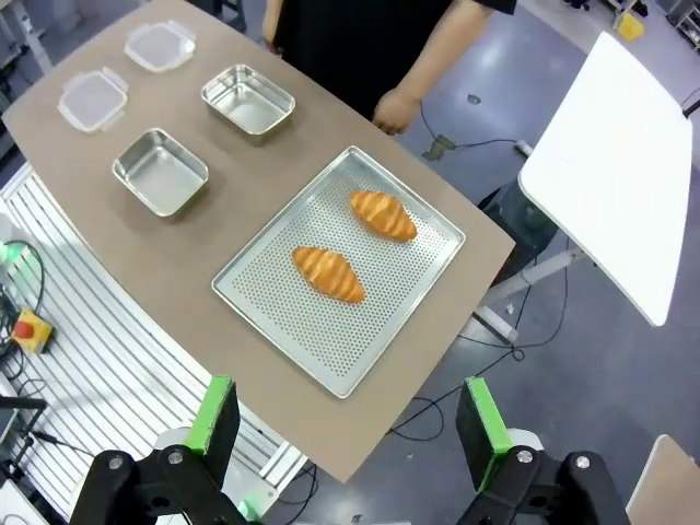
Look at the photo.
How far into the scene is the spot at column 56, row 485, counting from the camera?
roughly 60.7 centimetres

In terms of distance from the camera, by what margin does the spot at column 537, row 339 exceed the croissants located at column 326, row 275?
roughly 105.2 centimetres

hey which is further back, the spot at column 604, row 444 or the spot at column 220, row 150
the spot at column 604, row 444

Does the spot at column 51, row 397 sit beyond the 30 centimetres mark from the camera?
yes

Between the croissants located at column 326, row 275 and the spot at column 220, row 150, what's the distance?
roughly 34.9 centimetres

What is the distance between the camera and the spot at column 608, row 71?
roughly 113.1 centimetres

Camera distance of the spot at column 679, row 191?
roughly 102.5 centimetres

